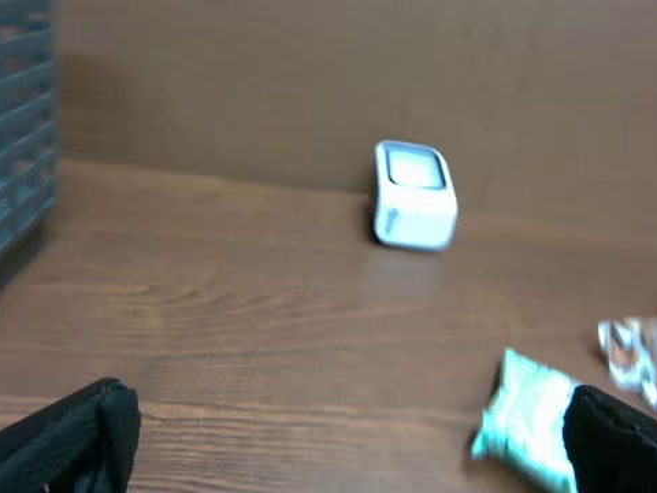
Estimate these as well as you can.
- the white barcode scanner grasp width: 93 millimeters
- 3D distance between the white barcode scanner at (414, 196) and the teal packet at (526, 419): 272 millimeters
